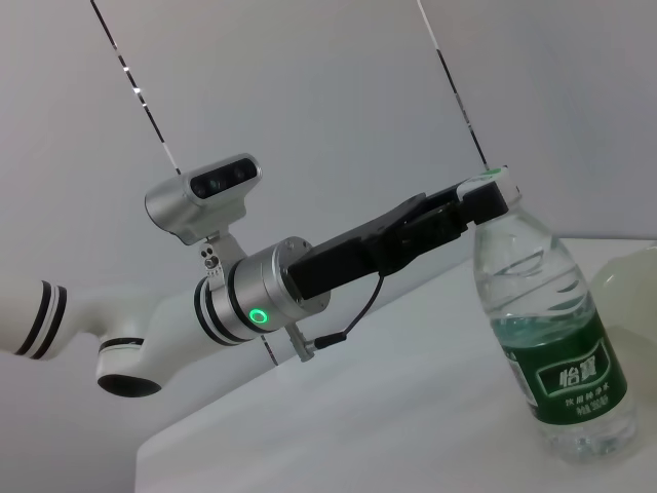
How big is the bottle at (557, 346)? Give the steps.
Physical size ≈ 18.6 cm
Opposite edges: (481, 175), (606, 454)
Apparent size = √((606 - 481)² + (454 - 175)²) = 306 px
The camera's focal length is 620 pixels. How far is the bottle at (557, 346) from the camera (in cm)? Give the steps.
Depth = focal length · physical size / apparent size = 620 · 18.6 / 306 = 37.7 cm
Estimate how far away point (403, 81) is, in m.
0.876
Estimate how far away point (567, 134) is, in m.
0.723
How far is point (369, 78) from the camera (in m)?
0.863
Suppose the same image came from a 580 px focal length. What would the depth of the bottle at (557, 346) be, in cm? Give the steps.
Depth = focal length · physical size / apparent size = 580 · 18.6 / 306 = 35.3 cm
